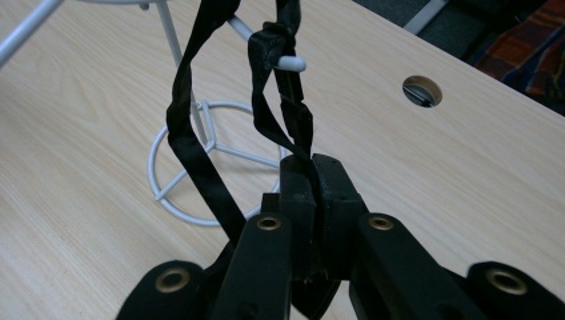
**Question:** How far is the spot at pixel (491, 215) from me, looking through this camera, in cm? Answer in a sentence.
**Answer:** The image puts the spot at pixel (491, 215) at a depth of 28.7 centimetres.

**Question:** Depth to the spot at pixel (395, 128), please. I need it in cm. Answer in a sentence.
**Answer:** In this image, the depth of the spot at pixel (395, 128) is roughly 32.5 centimetres.

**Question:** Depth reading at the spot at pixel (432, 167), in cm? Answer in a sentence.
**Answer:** The camera's distance to the spot at pixel (432, 167) comes out to 30.6 centimetres.

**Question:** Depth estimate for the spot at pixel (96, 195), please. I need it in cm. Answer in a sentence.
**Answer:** In this image, the depth of the spot at pixel (96, 195) is roughly 27.1 centimetres.

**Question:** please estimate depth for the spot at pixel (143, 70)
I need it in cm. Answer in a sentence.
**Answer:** In this image, the depth of the spot at pixel (143, 70) is roughly 34.0 centimetres.

